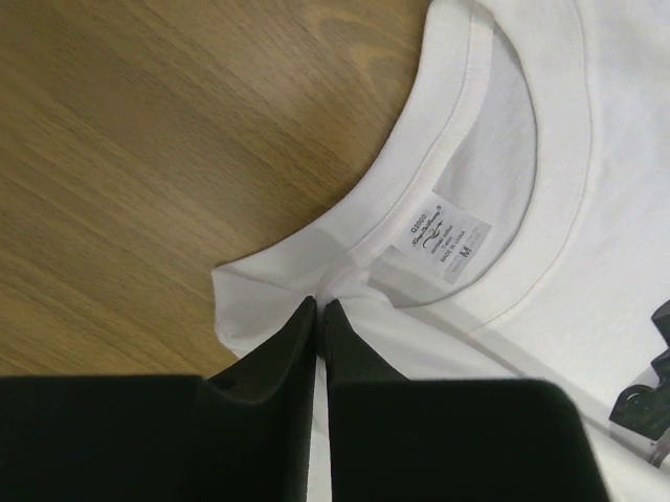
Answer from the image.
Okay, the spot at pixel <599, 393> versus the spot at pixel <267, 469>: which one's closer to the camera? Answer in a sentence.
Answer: The spot at pixel <267, 469> is in front.
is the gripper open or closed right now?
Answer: it's closed, with its tips together pinching some white fabric.
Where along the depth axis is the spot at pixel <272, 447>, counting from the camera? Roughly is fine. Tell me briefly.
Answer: 7 cm, roughly.
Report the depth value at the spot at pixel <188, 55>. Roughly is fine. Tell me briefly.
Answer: Maybe 16 cm.
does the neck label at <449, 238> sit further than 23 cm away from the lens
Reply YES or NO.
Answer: NO.
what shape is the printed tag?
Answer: roughly rectangular
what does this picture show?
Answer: a black gripper is pinching the fabric of a white t-shirt near its neckline, with the shirt lying on a brown wood-grain surface.
